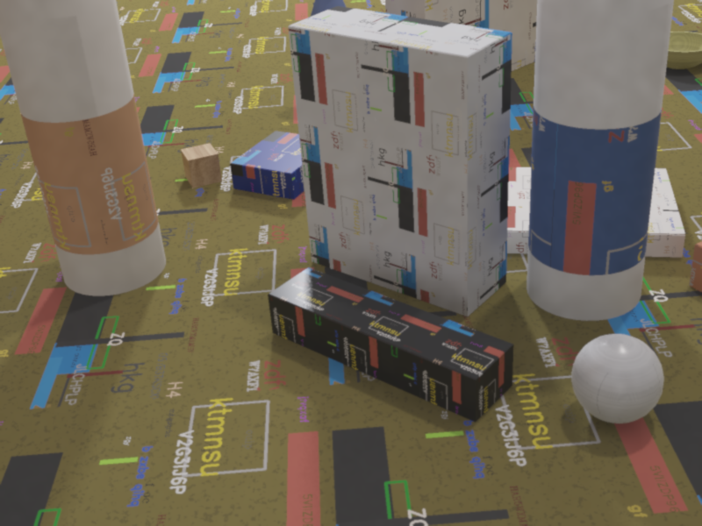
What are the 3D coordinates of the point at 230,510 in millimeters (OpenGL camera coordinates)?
(-72, -148, -558)

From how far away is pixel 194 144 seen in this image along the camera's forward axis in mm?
1046

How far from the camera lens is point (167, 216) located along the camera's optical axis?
89.6 cm

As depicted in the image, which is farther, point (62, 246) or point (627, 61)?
point (62, 246)

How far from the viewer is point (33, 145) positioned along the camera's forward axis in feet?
2.376

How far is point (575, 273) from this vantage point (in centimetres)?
68.5

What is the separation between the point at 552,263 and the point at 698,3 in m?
0.867

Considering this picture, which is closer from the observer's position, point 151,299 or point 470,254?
point 470,254

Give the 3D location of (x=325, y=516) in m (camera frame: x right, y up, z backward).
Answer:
(-0.015, -0.149, -0.549)

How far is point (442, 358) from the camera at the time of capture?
0.613 m

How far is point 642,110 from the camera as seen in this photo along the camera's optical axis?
623mm

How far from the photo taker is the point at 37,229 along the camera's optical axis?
892 millimetres

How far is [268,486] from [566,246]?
276 millimetres

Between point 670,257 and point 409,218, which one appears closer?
point 409,218

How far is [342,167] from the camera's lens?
730 millimetres

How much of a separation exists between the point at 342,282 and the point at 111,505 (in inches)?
9.25

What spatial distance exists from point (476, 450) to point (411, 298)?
0.598 feet
